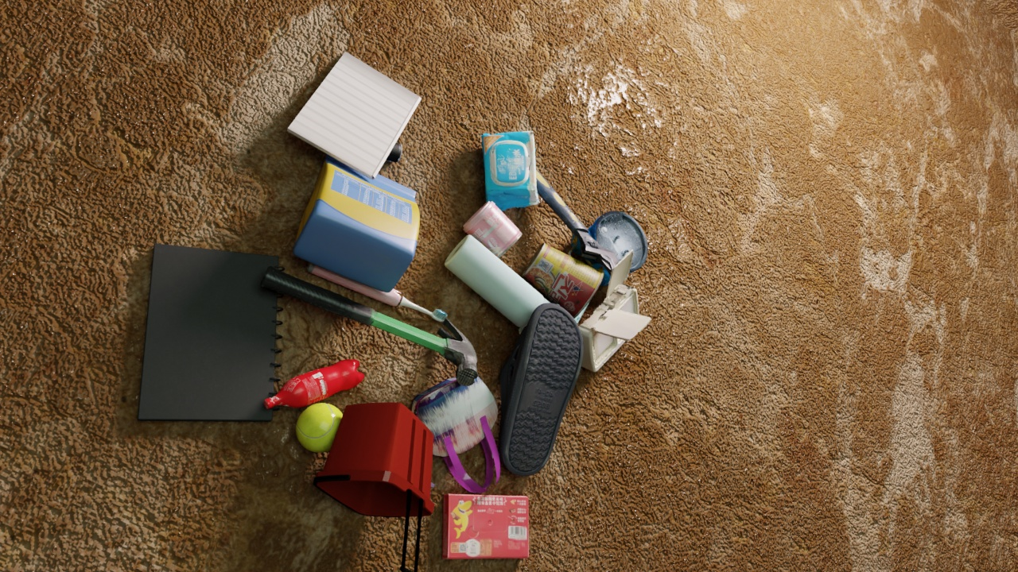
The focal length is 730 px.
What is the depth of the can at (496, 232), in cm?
119.5
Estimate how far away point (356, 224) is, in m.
1.032
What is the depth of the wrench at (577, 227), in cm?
125.3
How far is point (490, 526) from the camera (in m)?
1.056
